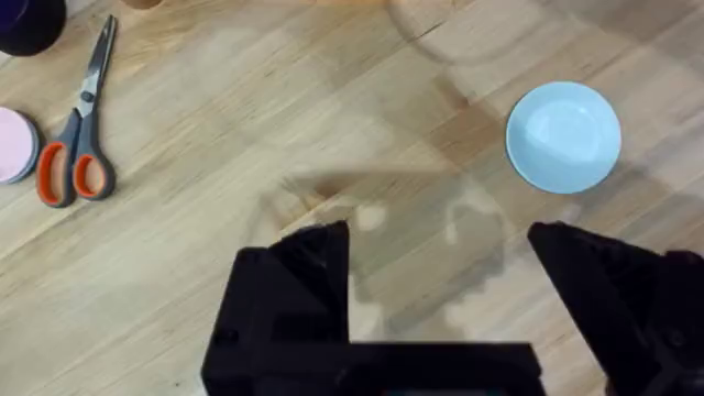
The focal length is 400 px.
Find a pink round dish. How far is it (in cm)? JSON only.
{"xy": [17, 143], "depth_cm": 41.8}
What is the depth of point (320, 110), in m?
0.42
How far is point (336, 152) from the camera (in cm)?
42.1
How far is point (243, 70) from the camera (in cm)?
42.7
